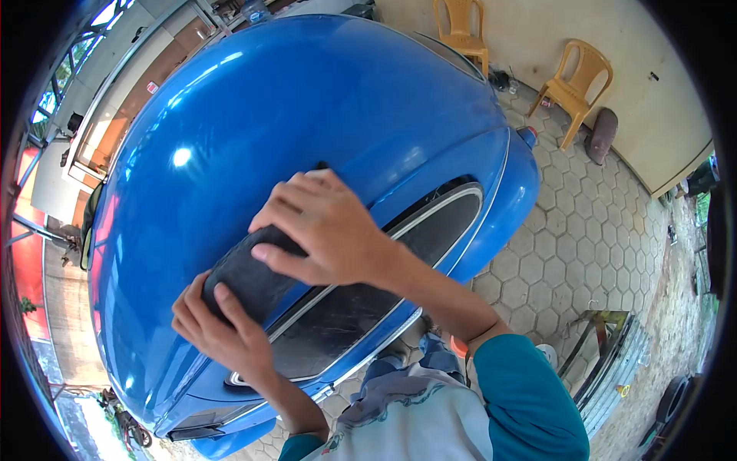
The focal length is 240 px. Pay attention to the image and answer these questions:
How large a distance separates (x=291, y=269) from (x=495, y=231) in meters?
0.789

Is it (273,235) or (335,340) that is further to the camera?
(335,340)

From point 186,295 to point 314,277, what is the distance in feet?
0.455

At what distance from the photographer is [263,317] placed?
22.6 centimetres

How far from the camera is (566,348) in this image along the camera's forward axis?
101.8cm

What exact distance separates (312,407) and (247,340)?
0.230 metres

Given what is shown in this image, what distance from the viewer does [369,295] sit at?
1.394ft

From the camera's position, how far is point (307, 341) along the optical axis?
0.396 meters

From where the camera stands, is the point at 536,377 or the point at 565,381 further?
the point at 565,381

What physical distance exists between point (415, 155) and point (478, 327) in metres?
0.264

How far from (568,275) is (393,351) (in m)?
1.297

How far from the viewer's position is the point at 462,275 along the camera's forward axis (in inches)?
32.65

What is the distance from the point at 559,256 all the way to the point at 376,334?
4.737 feet

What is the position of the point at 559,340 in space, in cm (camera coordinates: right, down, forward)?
(128.2, 67.1, 105.9)

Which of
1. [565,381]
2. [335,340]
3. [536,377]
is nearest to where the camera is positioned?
[536,377]

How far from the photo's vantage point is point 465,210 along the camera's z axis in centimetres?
48.7

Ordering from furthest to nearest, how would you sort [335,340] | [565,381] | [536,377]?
[565,381]
[335,340]
[536,377]

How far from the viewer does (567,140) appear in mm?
1233

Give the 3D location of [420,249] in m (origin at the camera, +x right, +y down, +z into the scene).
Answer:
(0.104, 0.019, 0.451)

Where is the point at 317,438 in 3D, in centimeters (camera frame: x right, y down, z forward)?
(-9.3, 37.5, 32.1)

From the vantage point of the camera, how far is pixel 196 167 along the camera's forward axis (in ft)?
0.748

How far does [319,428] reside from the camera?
1.077ft

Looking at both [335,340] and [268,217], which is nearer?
[268,217]
